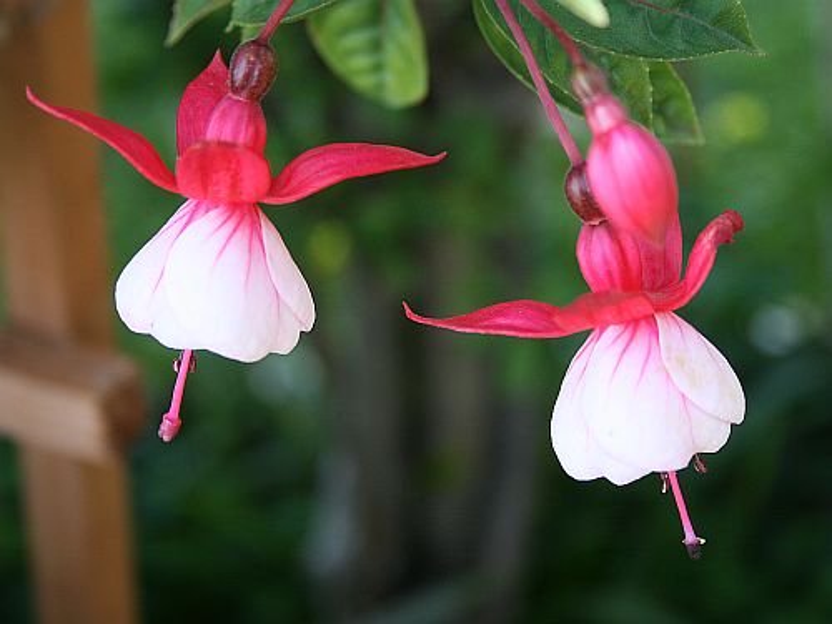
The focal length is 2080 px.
Tell me if the fuchsia flower at (223, 220) is nearer to the camera than 200mm. True or false? -> False
What depth does the camera see the pink veined petal at (544, 316) at (mm)? Digits only. -> 355
I'd like the distance from the camera to the white petal at (227, 285). (in mm) Digits only. -> 354
Estimate the distance that separates the fuchsia flower at (223, 220) and the pink veined petal at (544, 316). (in mm) Digits only. -> 58
How far is the surface at (282, 338) away from the white petal at (227, 285) (mm)? Digits only. -> 13
So how far away from us is the surface at (148, 282) in this picture (mm)? Digits only. -> 363
